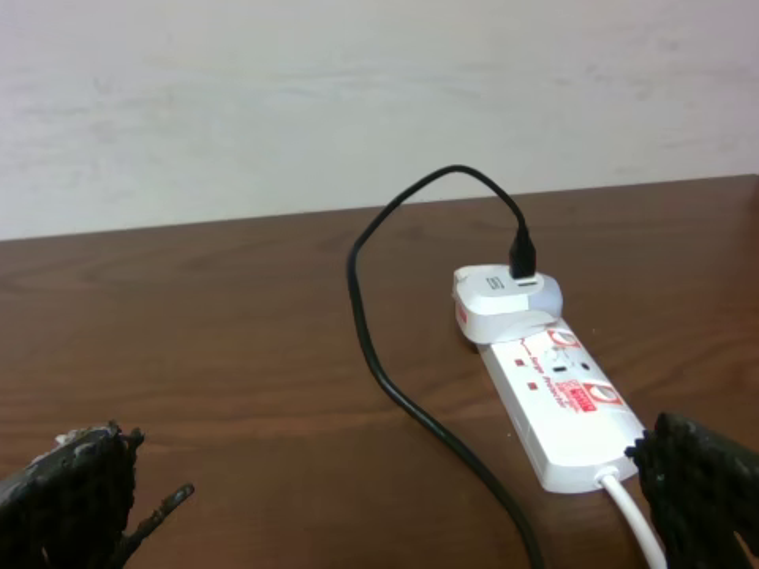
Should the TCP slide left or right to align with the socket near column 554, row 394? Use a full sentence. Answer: The side of the gripper that the socket near column 554, row 394 is on is the right.
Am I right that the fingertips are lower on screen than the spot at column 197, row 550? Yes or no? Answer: No.
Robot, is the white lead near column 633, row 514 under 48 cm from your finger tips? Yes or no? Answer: yes
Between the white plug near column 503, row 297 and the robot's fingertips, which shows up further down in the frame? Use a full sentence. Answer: The robot's fingertips are further down in the frame.
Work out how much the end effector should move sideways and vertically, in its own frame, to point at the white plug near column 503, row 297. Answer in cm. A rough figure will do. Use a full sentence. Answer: To center the white plug near column 503, row 297 on the tool axis, the gripper moves 8 cm to the right and 8 cm down.
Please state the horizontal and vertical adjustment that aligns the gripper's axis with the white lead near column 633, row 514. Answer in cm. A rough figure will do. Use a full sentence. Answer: The alignment correction needed for the white lead near column 633, row 514 in the end effector's frame is 13 cm to the right and 14 cm down.
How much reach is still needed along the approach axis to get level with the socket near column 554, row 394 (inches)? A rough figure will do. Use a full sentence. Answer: Measured along the approach axis, the fingertips are short of the socket near column 554, row 394 by 7 in.
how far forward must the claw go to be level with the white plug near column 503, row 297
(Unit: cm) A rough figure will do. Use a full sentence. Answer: Along where the gripper points, the separation between its tips and the white plug near column 503, row 297 is 24 cm.
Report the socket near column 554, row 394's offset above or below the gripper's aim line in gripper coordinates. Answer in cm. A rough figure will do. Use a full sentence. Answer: The TCP, moving up or down in the gripper frame to center on the socket near column 554, row 394, needs to go 12 cm down.
